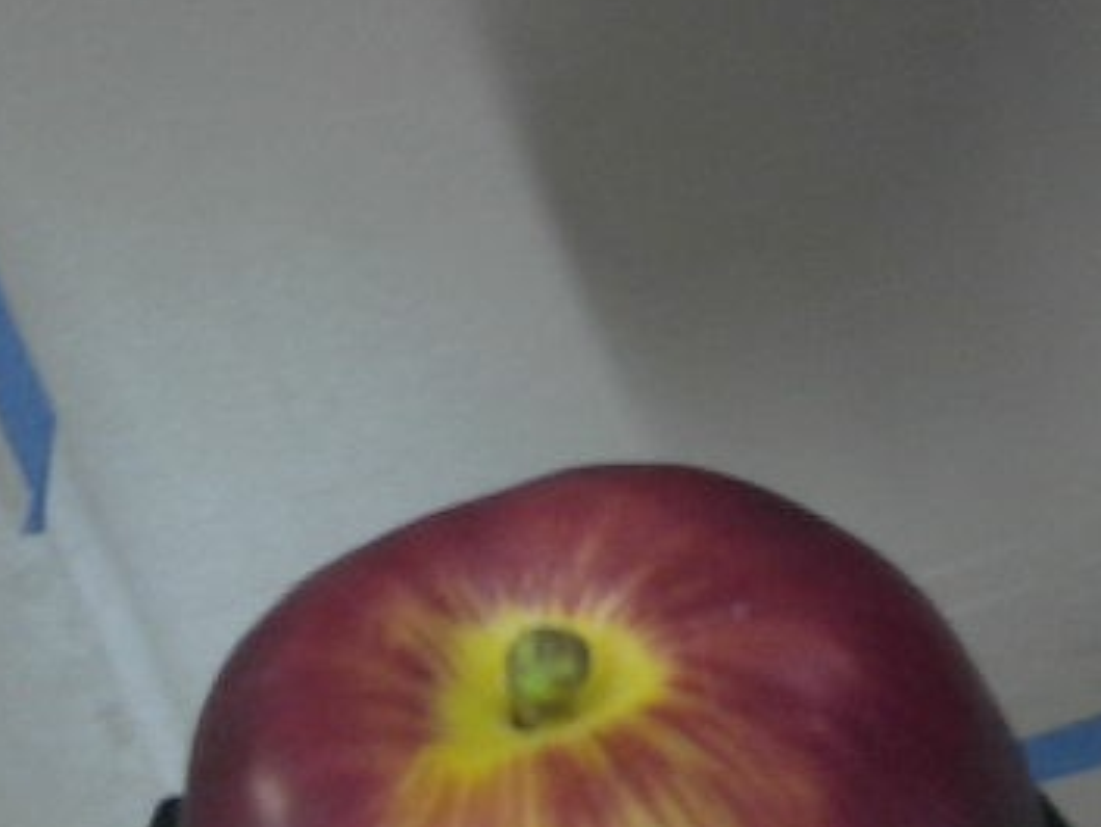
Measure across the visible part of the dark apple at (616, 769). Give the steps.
Real size ~ 7.6 cm
Edge pixels: (191, 769), (1024, 769)
Size in the image = 1024 - 191 = 833 px
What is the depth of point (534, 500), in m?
0.145
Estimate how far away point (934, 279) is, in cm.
23.8
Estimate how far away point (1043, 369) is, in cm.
24.1
